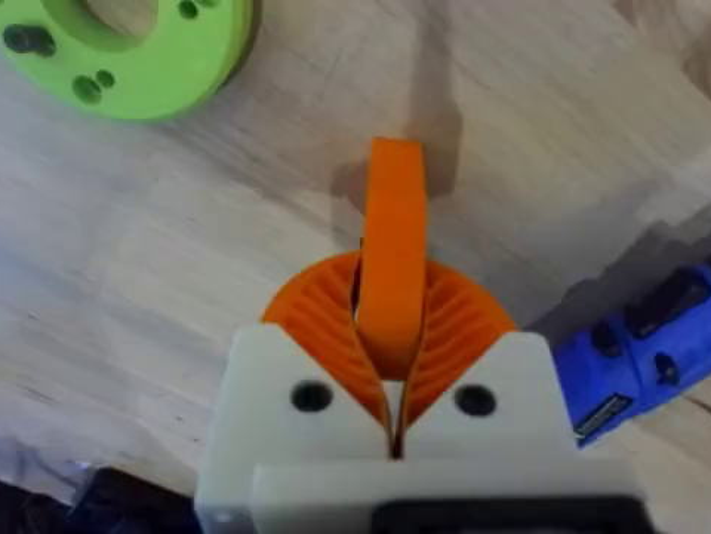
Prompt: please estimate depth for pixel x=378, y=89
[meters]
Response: 0.205 m.

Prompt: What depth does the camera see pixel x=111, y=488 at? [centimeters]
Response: 36.1 cm.

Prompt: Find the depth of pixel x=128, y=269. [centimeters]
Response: 26.6 cm.

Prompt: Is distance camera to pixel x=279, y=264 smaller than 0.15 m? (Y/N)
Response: N.

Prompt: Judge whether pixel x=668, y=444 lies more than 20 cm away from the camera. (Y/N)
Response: Y.

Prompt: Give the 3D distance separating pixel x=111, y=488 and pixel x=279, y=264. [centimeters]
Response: 21.7 cm.

